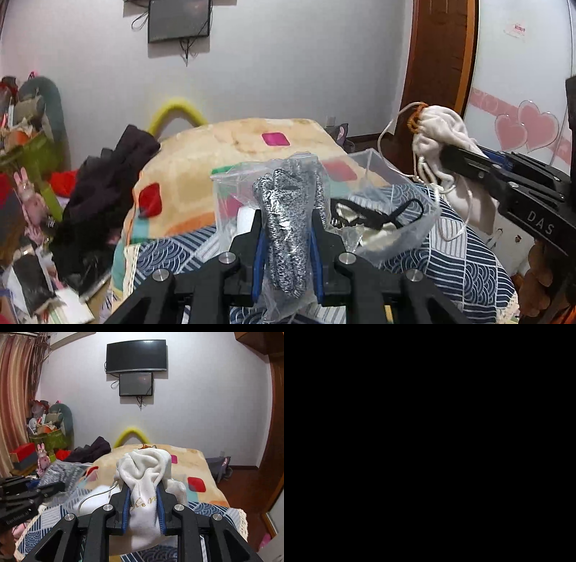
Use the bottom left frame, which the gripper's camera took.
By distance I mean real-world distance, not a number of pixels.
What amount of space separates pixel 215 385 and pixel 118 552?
171.6 centimetres

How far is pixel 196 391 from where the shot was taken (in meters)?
1.314

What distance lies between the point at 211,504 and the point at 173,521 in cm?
27.1

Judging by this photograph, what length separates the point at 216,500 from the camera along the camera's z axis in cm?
44.6

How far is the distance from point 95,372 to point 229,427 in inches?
74.95

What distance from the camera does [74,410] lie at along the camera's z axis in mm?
1581

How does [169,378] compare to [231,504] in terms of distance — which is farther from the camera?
[169,378]

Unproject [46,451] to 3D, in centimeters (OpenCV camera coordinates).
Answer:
(-120.5, 3.2, 126.9)

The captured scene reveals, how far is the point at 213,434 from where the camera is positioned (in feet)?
4.828

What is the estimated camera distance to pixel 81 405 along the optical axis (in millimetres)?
1545

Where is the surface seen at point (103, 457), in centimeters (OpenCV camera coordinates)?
(-23.6, 6.2, 76.0)

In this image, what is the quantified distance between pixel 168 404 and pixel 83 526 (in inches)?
59.50

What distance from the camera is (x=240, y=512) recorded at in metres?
0.230

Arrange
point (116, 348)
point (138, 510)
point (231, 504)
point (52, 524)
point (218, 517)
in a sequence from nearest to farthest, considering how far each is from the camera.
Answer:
point (218, 517) < point (138, 510) < point (52, 524) < point (231, 504) < point (116, 348)

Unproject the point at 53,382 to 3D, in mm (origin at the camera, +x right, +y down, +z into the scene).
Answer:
(-1394, -1036, 1444)

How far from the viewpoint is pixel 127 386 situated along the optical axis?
4.380ft

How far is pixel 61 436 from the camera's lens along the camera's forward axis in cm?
146.7

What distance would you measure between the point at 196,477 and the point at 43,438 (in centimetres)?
167.1

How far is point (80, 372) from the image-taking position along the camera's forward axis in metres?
1.373

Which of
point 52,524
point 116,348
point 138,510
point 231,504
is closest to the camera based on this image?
point 138,510

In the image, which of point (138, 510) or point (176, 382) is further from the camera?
point (176, 382)

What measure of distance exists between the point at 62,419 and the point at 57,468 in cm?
167.8

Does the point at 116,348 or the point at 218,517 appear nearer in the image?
the point at 218,517
